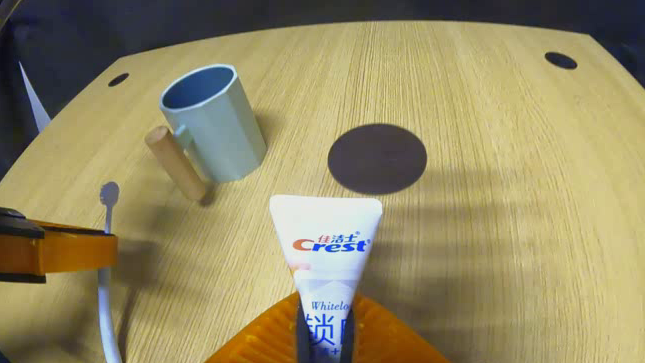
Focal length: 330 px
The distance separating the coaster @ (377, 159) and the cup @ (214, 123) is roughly 14.4cm.
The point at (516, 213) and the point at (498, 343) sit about 11.5cm from each other.
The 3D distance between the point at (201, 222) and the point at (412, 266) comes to 18.0cm.
